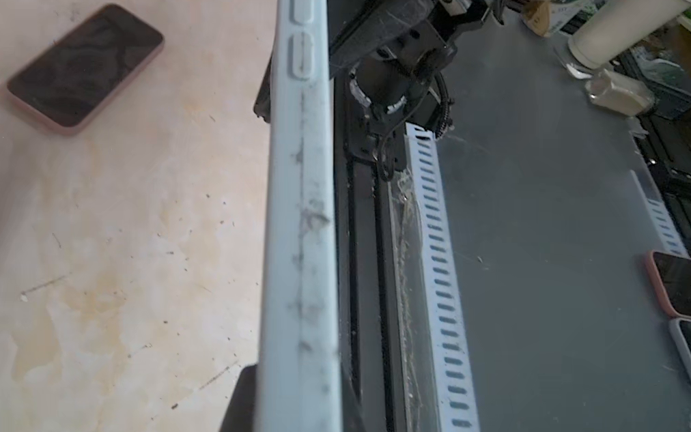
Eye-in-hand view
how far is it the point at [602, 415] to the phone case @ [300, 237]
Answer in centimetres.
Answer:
51 cm
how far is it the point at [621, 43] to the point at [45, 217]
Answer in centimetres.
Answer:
83 cm
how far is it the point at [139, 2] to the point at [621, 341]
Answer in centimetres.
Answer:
61 cm
